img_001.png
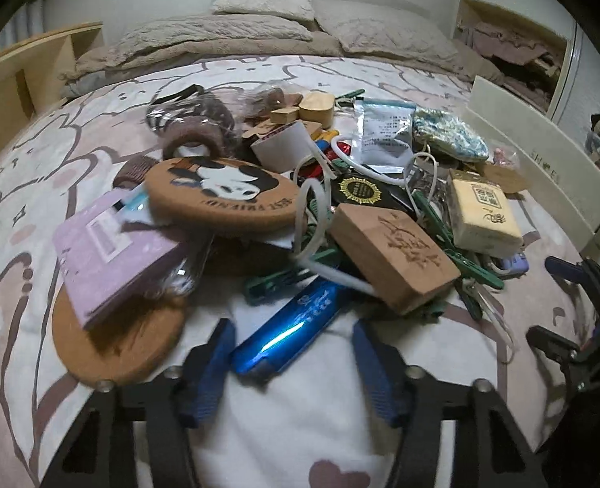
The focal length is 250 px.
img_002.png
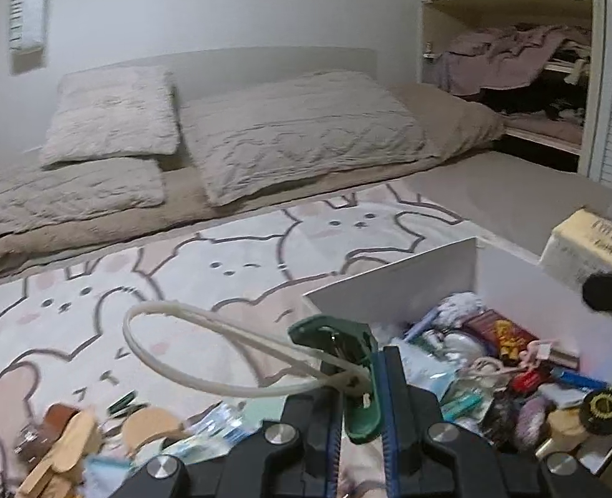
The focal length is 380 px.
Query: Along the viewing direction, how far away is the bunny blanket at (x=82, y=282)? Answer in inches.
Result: 25.7
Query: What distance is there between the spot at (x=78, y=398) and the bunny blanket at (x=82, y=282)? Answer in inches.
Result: 12.3
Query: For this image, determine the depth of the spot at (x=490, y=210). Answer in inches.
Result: 32.0
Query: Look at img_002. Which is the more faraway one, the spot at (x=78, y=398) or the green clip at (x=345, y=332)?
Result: spot at (x=78, y=398)
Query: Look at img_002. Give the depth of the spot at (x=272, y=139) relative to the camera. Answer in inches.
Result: 37.9
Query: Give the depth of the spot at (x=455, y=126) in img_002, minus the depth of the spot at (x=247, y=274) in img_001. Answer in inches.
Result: 40.1
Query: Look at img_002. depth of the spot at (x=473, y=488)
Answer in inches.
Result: 2.2
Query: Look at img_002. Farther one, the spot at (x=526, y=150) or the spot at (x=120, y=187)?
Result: spot at (x=526, y=150)
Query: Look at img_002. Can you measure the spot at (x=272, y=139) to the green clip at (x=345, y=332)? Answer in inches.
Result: 35.9
